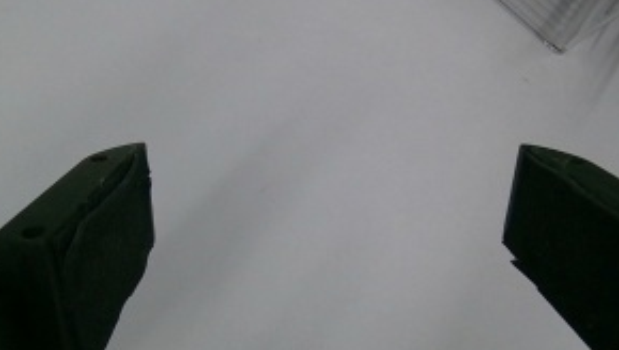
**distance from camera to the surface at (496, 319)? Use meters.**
It's 0.258 m away.

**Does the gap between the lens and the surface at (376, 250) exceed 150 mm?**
yes

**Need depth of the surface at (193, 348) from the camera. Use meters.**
Around 0.210 m.

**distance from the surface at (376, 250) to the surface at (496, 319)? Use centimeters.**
Best guess: 7.8 cm.

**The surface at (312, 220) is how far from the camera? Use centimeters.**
I'd say 24.6 cm.

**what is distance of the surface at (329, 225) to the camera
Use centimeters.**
That's 24.8 cm.

